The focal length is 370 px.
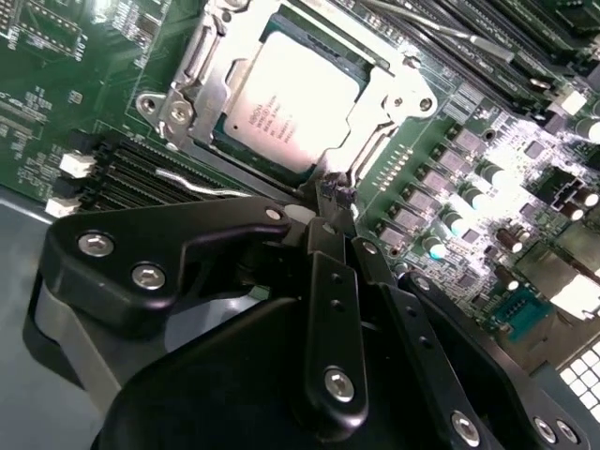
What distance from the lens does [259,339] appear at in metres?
0.076

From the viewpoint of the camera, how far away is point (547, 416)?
8.2 cm

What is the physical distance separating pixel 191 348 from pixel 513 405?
72mm

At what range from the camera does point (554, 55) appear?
13.8 centimetres

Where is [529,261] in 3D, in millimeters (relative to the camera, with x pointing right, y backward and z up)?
(113, -181, -19)

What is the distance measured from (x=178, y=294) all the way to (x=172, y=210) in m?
0.027

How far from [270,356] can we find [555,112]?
0.439ft

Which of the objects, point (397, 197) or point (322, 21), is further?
point (397, 197)

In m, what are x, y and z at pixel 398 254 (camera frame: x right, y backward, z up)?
(0.049, -0.180, -0.016)

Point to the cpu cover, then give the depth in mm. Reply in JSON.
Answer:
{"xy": [394, 94], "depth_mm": 141}

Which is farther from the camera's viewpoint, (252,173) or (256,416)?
(252,173)

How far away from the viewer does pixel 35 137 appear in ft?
0.486

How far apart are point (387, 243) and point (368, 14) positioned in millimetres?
97

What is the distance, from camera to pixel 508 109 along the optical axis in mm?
147

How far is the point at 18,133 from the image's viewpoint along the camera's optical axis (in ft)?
0.482

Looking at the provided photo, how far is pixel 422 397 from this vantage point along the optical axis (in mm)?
70

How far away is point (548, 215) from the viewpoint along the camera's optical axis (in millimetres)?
174

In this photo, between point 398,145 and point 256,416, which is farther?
point 398,145
